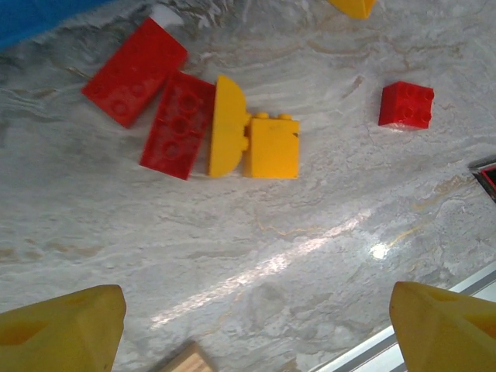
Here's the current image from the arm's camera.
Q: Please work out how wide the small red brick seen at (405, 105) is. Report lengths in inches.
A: 1.5 in
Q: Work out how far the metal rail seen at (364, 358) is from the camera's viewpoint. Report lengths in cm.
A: 25.6 cm
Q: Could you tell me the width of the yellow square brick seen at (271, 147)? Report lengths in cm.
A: 3.3 cm
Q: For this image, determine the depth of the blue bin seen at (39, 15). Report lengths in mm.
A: 161 mm
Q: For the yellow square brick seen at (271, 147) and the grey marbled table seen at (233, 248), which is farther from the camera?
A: the grey marbled table
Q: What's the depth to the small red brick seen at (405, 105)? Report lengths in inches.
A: 9.0 in
